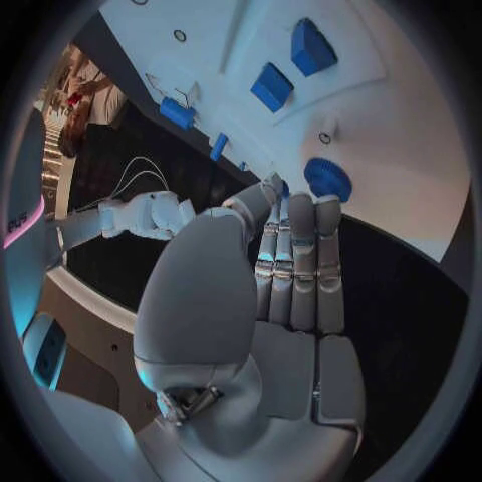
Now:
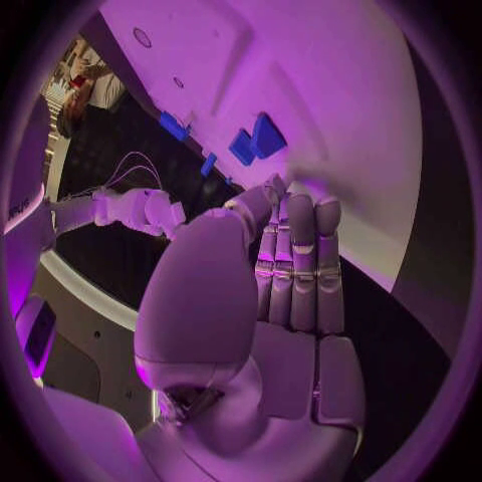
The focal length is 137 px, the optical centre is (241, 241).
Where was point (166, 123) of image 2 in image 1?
[166, 111]
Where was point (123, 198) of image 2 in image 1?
[128, 205]
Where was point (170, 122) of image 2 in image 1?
[171, 108]
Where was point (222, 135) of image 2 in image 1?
[235, 97]
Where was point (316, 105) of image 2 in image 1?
out of view
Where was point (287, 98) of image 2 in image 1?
out of view
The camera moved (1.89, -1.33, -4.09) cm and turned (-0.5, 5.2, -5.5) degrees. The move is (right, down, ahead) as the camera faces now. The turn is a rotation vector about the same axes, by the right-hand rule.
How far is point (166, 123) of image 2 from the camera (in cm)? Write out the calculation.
Match in image 1: (166, 111)
Lens distortion: too large to triangulate
Depth ≈ 19.9 cm
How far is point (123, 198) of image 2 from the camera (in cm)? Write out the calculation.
Match in image 1: (128, 205)
Lens distortion: too large to triangulate
Depth ≈ 32.2 cm
